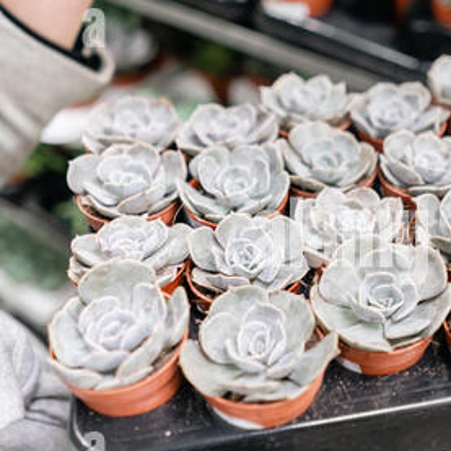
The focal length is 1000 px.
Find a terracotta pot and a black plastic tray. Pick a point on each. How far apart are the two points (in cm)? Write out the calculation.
Terracotta pot: at (135, 391), depth ~ 45.1 cm
Black plastic tray: at (383, 420), depth ~ 47.5 cm
Gap in the image plane ~ 11.4 cm
Depth gap = 47.5 - 45.1 = 2.4 cm
Total distance = sqrt(gap in the image plane**2 + depth gap**2) = sqrt(11.4**2 + 2.4**2) = 11.6 cm
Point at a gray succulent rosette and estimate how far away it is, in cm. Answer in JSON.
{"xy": [258, 347], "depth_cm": 45.8}
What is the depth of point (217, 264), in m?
0.488
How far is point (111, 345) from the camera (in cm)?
45.2
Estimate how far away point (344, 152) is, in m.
0.555
